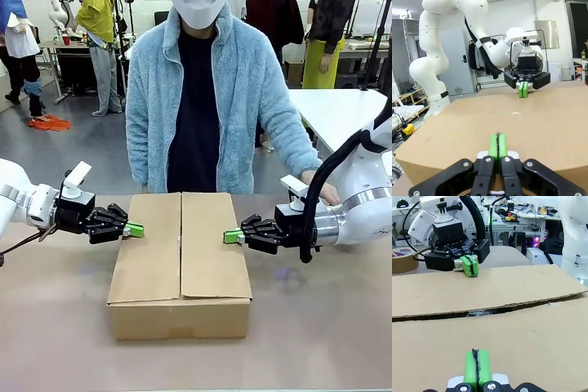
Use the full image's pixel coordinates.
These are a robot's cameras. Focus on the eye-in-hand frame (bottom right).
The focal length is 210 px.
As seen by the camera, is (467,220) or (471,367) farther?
(467,220)

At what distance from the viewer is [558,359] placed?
174 millimetres

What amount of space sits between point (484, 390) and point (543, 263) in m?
2.015

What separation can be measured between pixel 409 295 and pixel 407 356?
109mm

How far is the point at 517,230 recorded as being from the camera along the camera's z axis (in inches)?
82.42

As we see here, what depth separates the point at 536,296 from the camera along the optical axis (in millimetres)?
264

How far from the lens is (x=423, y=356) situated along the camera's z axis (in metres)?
0.167

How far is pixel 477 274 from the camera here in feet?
1.019

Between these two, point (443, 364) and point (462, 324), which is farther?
point (462, 324)

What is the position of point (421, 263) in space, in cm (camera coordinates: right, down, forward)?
(-21.8, -9.8, 63.6)

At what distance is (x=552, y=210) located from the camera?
2.171 m

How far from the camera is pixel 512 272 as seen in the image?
0.329 meters

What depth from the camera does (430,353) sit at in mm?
169

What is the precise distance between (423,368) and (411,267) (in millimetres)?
493

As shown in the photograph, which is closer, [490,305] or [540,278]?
[490,305]

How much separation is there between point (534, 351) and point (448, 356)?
7.7cm

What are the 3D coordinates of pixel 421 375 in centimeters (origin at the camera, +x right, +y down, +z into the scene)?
(-5.2, 6.3, 14.5)
